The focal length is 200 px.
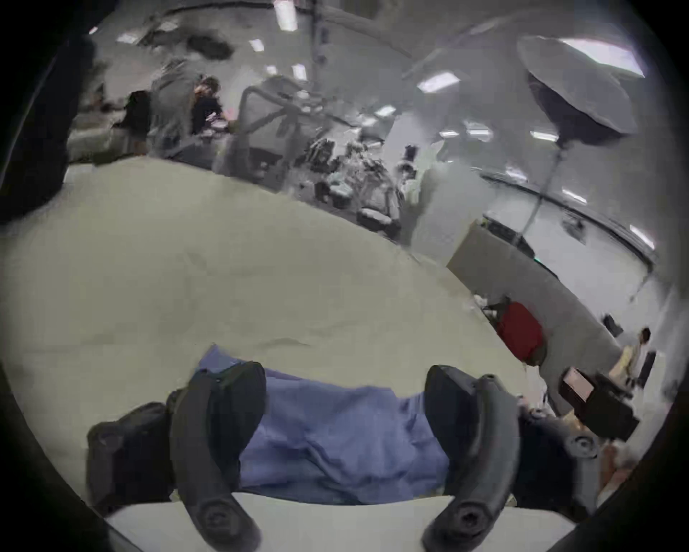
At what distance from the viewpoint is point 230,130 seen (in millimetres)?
896

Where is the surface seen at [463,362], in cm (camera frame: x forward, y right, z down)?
(43.1, 30.0, 21.6)

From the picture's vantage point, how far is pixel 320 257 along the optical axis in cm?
52.5

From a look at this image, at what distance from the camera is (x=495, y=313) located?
28.91 inches

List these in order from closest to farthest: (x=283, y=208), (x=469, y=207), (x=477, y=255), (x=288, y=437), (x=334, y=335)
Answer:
(x=288, y=437), (x=334, y=335), (x=283, y=208), (x=477, y=255), (x=469, y=207)

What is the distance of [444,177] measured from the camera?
281.6 centimetres

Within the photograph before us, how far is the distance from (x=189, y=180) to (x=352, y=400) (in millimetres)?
810

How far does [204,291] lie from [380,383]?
0.291 m

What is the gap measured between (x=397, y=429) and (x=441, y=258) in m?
3.510

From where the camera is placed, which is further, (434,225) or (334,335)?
(434,225)

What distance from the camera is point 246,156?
2.920ft

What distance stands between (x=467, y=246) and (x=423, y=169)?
2976 millimetres

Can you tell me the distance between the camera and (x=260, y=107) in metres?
0.681

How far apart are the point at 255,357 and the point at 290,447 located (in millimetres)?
112

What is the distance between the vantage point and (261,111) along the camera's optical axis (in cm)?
70.4

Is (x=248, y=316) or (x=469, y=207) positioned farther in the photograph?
(x=469, y=207)

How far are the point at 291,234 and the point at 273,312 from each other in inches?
12.48

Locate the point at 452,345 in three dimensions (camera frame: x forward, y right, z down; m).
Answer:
(0.477, 0.287, 0.182)

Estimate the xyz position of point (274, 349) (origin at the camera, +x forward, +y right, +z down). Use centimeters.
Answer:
(24.0, -9.0, 9.2)

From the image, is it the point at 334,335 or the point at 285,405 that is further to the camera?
the point at 334,335

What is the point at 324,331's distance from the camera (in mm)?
313

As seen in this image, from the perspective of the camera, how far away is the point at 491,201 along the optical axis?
2703mm

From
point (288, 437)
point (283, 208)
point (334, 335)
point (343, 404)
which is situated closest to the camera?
point (288, 437)
